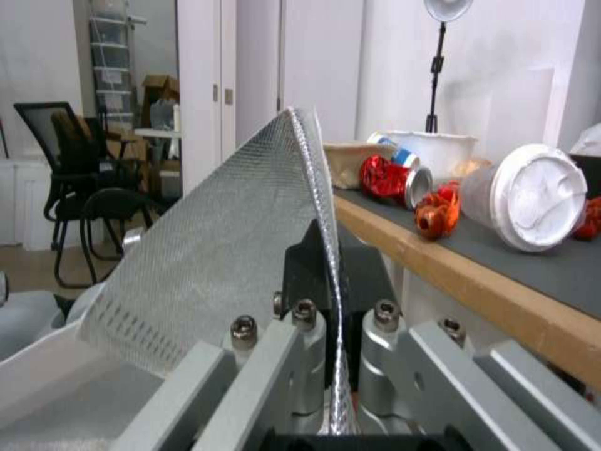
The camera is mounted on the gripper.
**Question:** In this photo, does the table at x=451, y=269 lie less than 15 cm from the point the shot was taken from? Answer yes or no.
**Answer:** No

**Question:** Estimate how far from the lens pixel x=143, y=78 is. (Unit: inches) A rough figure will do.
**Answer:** 138 in

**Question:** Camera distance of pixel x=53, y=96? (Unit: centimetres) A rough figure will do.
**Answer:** 248 cm

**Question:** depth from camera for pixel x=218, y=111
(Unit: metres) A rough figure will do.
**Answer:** 1.11 m

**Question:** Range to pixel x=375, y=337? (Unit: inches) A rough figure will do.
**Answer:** 4 in

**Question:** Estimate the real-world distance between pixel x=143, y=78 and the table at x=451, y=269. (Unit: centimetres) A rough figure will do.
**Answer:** 401 cm

